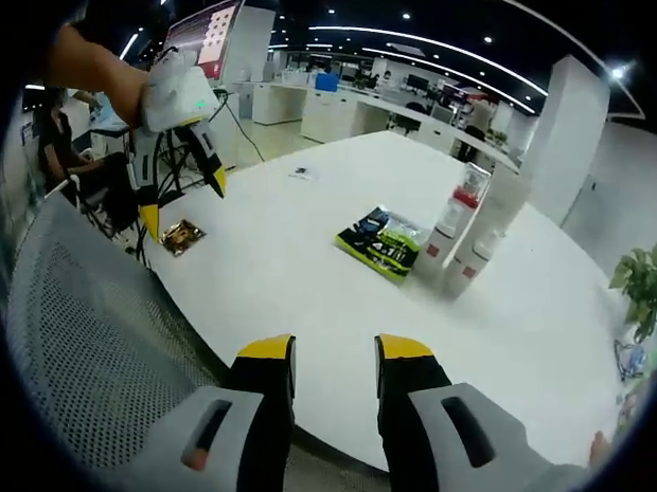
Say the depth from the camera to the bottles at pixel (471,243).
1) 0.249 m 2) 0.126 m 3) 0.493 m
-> 1) 0.249 m
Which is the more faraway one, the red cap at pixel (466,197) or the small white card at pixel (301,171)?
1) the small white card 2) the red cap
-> 1) the small white card
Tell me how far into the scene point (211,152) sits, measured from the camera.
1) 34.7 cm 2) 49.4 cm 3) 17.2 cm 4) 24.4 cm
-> 4) 24.4 cm
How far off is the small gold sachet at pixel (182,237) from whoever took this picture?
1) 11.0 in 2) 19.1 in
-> 1) 11.0 in
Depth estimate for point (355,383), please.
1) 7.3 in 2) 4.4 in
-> 1) 7.3 in
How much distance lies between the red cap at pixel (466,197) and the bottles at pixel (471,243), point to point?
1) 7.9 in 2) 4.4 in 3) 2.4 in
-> 3) 2.4 in
